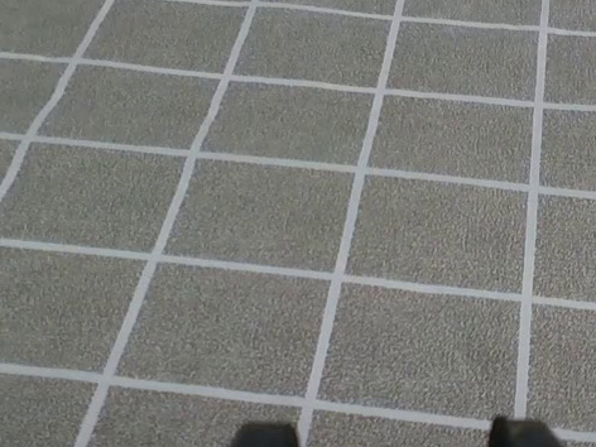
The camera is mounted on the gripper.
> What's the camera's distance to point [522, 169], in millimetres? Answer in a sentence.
Point [522, 169] sits 321 millimetres from the camera.
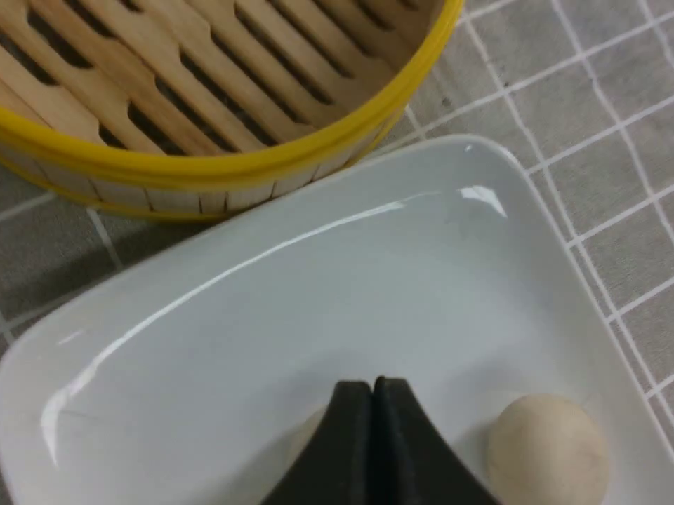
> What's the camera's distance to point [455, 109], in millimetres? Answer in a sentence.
Point [455, 109] sits 300 millimetres from the camera.
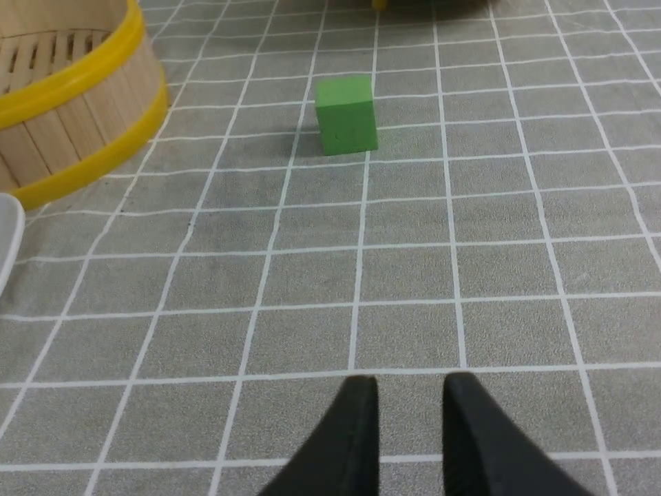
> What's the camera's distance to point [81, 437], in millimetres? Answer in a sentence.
Point [81, 437] sits 262 millimetres from the camera.
